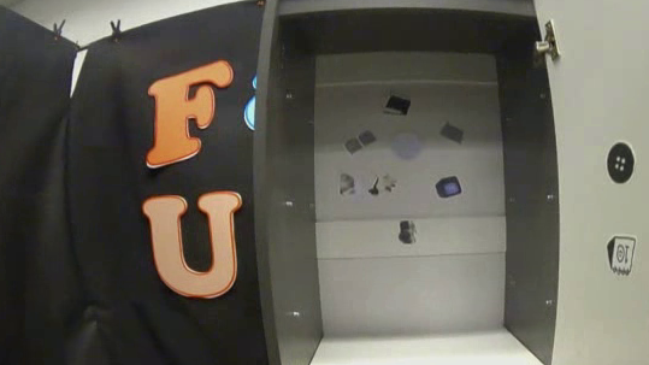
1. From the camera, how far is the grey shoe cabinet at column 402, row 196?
70 centimetres.
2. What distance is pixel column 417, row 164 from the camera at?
71 centimetres.
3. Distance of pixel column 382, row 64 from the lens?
75 centimetres.
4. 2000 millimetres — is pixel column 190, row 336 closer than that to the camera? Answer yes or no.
Yes.
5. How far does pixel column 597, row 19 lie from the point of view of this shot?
28 centimetres.
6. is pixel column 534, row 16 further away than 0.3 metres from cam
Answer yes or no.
Yes.
